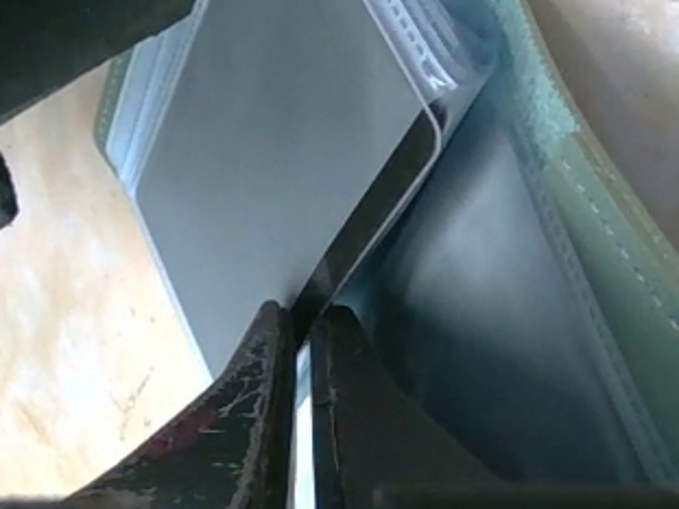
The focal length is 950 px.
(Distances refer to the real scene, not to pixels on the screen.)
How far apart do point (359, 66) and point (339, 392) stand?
44 millimetres

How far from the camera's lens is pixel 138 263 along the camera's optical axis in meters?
0.22

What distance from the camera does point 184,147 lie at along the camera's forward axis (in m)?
0.17

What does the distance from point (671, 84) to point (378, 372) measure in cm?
4.8

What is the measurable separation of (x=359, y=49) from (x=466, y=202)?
0.03m

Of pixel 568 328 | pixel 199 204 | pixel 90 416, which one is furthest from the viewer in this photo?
pixel 90 416

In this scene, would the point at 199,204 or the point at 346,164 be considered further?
the point at 199,204

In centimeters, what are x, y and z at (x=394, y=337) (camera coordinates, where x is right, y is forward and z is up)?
(0.8, 13.5, -1.1)

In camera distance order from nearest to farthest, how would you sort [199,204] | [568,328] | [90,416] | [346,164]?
1. [568,328]
2. [346,164]
3. [199,204]
4. [90,416]

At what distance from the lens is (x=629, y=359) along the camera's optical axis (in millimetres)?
106

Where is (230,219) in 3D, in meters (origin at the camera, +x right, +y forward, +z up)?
(-0.019, 0.161, 0.006)

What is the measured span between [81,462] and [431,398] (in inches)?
6.62

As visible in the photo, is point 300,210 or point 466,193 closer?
point 466,193

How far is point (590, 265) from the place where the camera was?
0.358 ft

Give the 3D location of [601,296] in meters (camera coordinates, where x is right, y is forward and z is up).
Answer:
(0.030, 0.108, -0.005)

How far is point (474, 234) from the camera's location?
12.1 cm

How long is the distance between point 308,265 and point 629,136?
51mm

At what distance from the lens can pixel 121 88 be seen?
0.20 meters

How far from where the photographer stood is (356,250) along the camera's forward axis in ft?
0.43

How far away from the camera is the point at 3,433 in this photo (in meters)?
0.32

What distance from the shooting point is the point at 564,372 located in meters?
0.11

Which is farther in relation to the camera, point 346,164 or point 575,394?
point 346,164

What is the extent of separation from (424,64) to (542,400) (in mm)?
43
